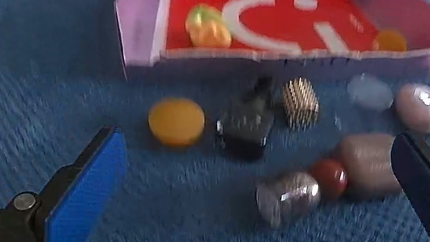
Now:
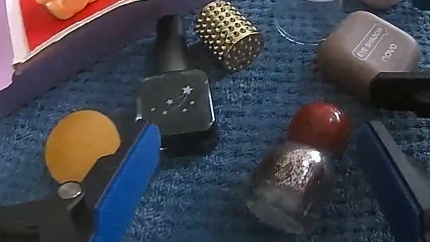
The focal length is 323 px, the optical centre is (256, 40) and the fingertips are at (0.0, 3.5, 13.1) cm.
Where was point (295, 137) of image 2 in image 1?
[308, 171]
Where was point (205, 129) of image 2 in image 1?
[256, 143]
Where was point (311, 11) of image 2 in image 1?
[362, 114]
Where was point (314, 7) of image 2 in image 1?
[365, 112]
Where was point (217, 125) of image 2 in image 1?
[265, 149]
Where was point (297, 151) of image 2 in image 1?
[304, 178]
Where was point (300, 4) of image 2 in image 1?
[355, 106]
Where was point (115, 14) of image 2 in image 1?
[233, 60]
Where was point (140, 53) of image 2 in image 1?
[240, 90]
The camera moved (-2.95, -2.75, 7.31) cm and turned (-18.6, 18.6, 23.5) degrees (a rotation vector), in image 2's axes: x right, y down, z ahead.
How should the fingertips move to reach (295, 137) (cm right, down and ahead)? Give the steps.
In image 1: (308, 171)
Lens distortion: significant, but it mostly cancels in the depth
Without the rotation = (308, 171) rotated by (18.6, -18.6, -23.5) degrees = (228, 52)
Disparity in y = 52 - 137 = -85 px
Pixels from centre = 52 - 40 = 12 px
Depth = (focal length * move down - pixels from centre * move ahead) / disparity = (323 * (-2.75) - 12 * 7.31) / (-85) = (-888.25 - 87.72) / (-85) = -975.97 / (-85) = 11.5 cm
Right of the camera = (x - centre x) * depth / focal length = (295 - 256) * 11.5 / 323 = 1.4 cm
Down from the camera = (y - centre y) * depth / focal length = (137 - 40) * 11.5 / 323 = 3.5 cm
From the fingertips = (right, down, depth) - fingertips = (1.4, 3.5, 11.5) - (0.0, 3.5, 13.1) = (1.4, 0.0, -1.6) cm
Between the fingers? yes
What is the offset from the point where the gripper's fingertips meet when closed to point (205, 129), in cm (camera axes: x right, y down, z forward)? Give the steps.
In image 1: (256, 143)
Lens distortion: small
Without the rotation = (256, 143) rotated by (18.6, -18.6, -23.5) degrees = (172, 52)
Disparity in y = 52 - 129 = -77 px
Pixels from centre = 52 - 40 = 12 px
Depth = (focal length * move down - pixels from centre * move ahead) / disparity = (323 * (-2.75) - 12 * 7.31) / (-77) = (-888.25 - 87.72) / (-77) = -975.97 / (-77) = 12.7 cm
Right of the camera = (x - centre x) * depth / focal length = (205 - 256) * 12.7 / 323 = -2.0 cm
Down from the camera = (y - centre y) * depth / focal length = (129 - 40) * 12.7 / 323 = 3.5 cm
From the fingertips = (right, down, depth) - fingertips = (-2.0, 3.5, 12.7) - (0.0, 3.5, 13.1) = (-2.0, 0.0, -0.4) cm
Between the fingers? maybe
